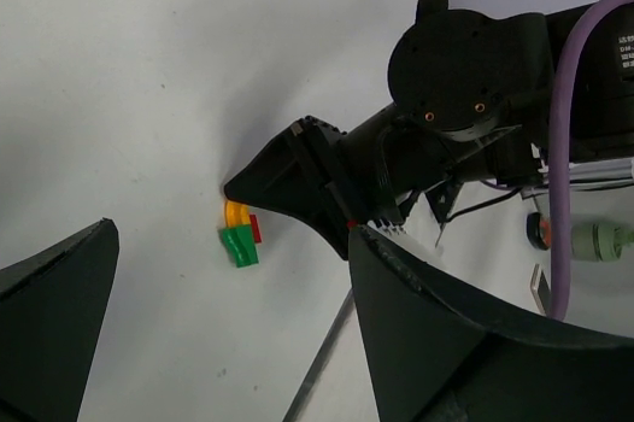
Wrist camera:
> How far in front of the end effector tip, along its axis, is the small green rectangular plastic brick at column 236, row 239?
I'd say 4.7 inches.
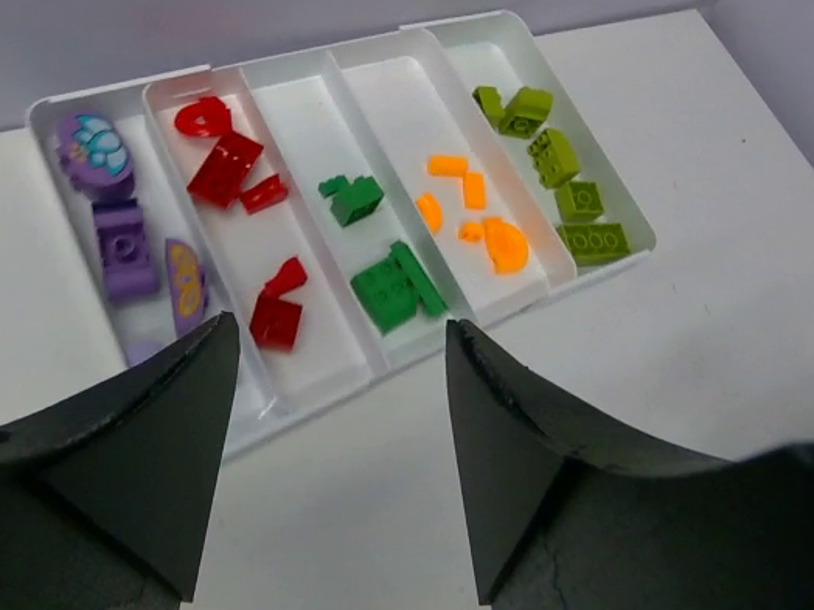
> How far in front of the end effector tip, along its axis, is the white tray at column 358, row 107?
I'd say 13.4 inches.
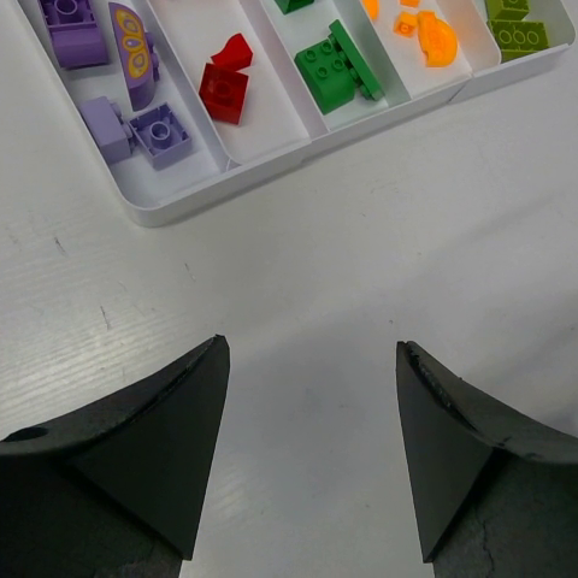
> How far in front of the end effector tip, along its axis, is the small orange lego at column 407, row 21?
I'd say 14.6 inches.
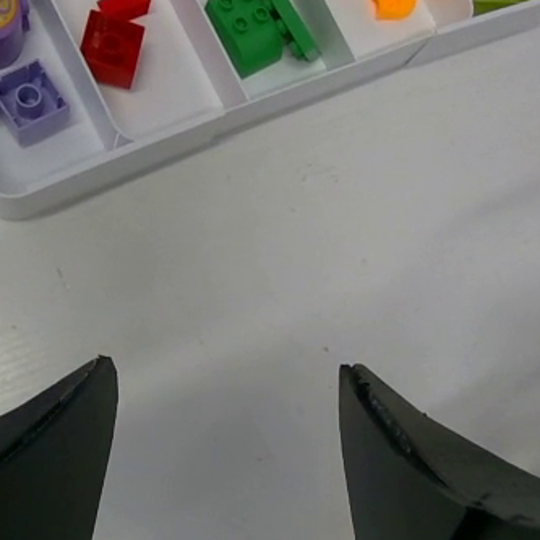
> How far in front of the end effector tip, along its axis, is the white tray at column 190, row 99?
I'd say 10.2 inches.
